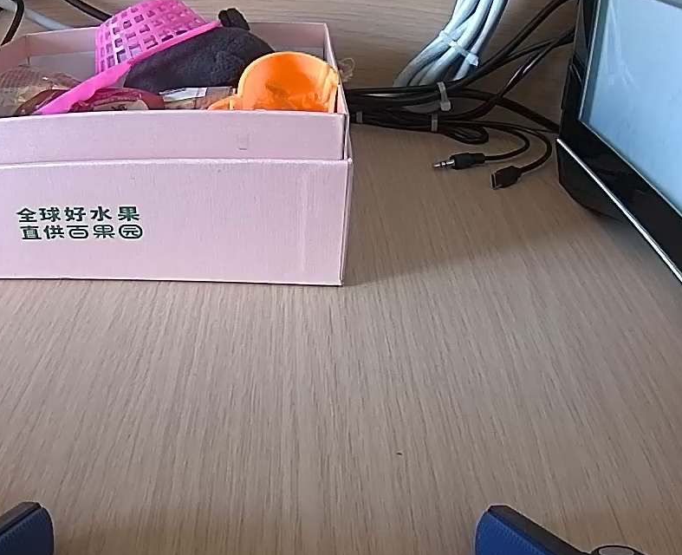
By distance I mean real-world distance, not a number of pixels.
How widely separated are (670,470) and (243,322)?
15.2 centimetres

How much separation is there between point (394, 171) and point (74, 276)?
0.184m

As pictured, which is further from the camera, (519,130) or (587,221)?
(519,130)

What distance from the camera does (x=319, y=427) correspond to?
18.3 centimetres

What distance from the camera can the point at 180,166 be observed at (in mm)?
217

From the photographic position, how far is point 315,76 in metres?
0.250

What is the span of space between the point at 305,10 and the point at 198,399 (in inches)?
11.64

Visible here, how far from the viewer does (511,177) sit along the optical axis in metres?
0.351

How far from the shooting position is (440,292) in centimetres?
25.1

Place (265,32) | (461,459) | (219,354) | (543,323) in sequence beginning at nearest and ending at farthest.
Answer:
(461,459)
(219,354)
(543,323)
(265,32)

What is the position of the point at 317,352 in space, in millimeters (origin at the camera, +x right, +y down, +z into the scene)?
(-8, 25, 214)

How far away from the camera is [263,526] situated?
15.2 centimetres

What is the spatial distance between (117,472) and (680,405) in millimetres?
186

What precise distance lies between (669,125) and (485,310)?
0.126 meters

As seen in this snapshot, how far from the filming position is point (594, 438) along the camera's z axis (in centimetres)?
18.8

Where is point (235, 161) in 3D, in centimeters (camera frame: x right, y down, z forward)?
(-3.5, -4.0, 21.8)

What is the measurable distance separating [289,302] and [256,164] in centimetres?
5.2

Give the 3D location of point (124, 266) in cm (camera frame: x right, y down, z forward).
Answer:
(-8.2, -0.5, 23.7)

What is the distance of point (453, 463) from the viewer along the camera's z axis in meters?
0.176

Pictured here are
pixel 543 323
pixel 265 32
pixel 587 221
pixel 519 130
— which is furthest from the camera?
pixel 519 130

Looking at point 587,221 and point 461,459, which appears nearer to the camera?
point 461,459

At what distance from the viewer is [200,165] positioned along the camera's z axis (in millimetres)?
217

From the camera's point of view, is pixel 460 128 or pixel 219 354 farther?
pixel 460 128
